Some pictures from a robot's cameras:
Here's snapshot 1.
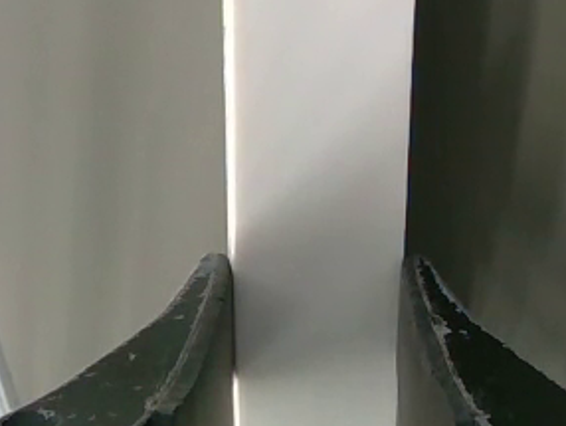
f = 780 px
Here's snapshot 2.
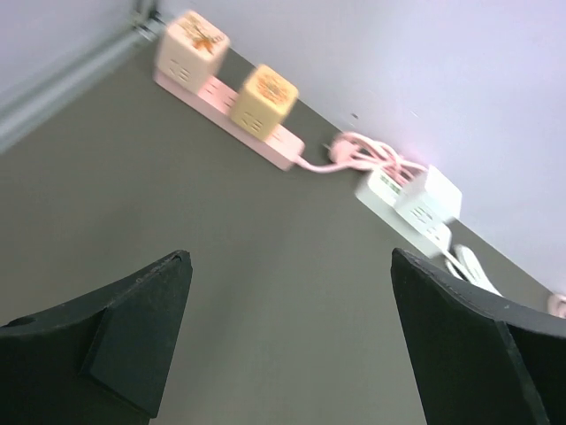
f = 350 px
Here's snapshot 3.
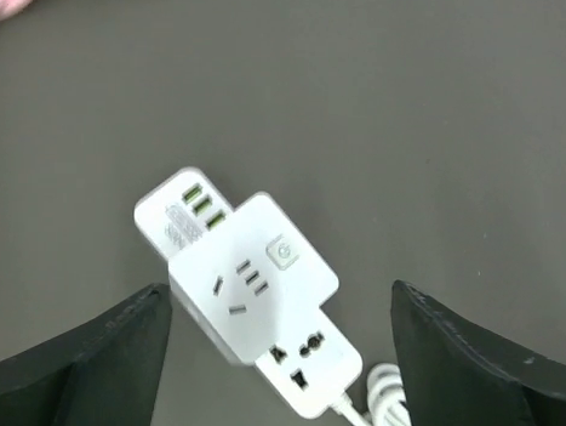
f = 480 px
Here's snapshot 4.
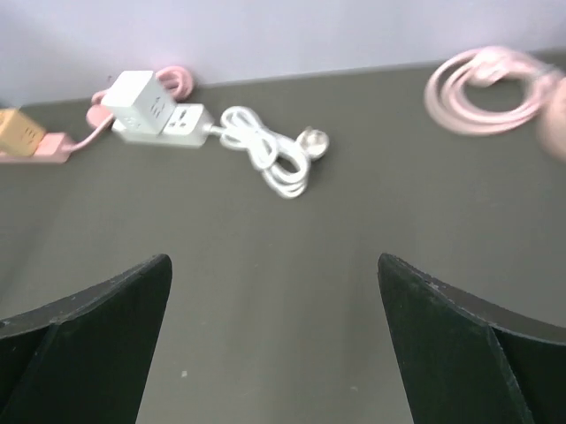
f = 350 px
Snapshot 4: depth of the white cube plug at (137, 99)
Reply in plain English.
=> In camera coordinates, the white cube plug at (137, 99) has a depth of 437 mm.
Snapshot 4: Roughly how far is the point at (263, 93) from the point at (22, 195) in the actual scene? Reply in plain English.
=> The estimated distance from the point at (22, 195) to the point at (263, 93) is 439 mm.
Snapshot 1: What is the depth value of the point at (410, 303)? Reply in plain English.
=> The depth of the point at (410, 303) is 118 mm.
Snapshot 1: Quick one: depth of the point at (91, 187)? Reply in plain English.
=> Relative to the camera, the point at (91, 187) sits at a depth of 375 mm.
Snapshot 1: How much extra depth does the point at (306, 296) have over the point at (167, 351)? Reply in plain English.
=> Compared with the point at (167, 351), the point at (306, 296) is farther from the lens by 42 mm.
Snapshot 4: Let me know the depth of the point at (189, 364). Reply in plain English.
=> The point at (189, 364) sits 345 mm from the camera.
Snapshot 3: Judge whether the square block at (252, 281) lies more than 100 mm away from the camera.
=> yes
